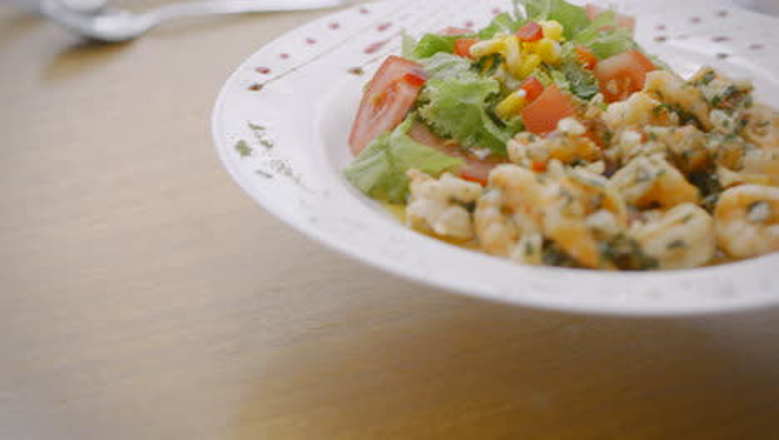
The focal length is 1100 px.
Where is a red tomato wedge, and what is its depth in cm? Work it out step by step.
Pixel: (385, 100)
Endpoints: (352, 152), (411, 62)
Size in the image = sqrt((411 - 352)^2 + (152 - 62)^2) = 108 px
Physical size ≈ 4.6 cm
Distance from the camera = focal length * physical size / size in the image = 1100 * 4.6 / 108 = 46.9 cm
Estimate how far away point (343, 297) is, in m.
0.43
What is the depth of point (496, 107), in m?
0.47
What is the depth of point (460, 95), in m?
0.46
